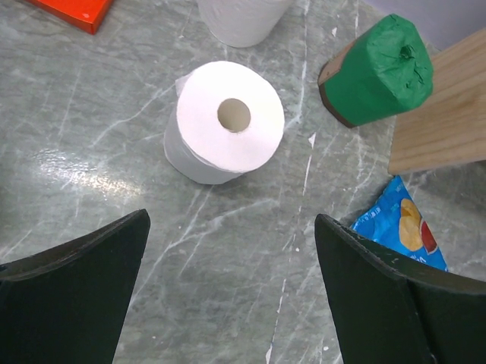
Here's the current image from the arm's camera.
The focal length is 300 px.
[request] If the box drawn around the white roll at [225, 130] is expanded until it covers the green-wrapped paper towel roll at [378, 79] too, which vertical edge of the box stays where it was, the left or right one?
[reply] Left.
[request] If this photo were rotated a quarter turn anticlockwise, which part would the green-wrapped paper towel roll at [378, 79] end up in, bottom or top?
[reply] Top.
